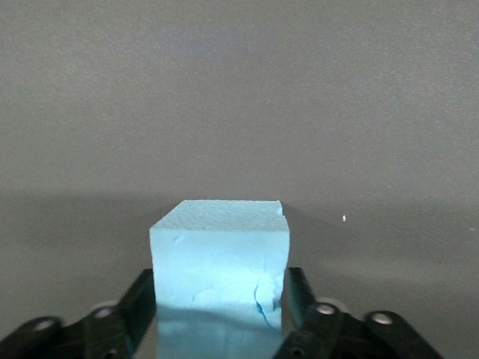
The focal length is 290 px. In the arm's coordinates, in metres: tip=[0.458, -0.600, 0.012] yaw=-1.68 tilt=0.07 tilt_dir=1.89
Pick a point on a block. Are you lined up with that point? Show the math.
Block: at (220, 250)
Going straight down, the gripper lands at: (223, 292)
Offset right in the image ≈ 0.004 m
Offset up in the image ≈ 0.037 m
Image right, in the arm's axes = (cos(yaw), sin(yaw)) = (cos(-1.68), sin(-1.68)) = (-0.109, -0.994)
Image up, in the arm's axes = (-sin(yaw), cos(yaw)) = (0.994, -0.109)
Move = offset right · image right + offset up · image up = 0.004 · (-0.109, -0.994) + 0.037 · (0.994, -0.109) = (0.036, -0.008) m
Goal = tip + move = (0.458, -0.600) + (0.036, -0.008) = (0.494, -0.608) m
Distance to move = √(0.036² + (-0.008)²) = 0.037 m
Lined up (within 0.02 m)? 0.037 ≥ 0.02, so no
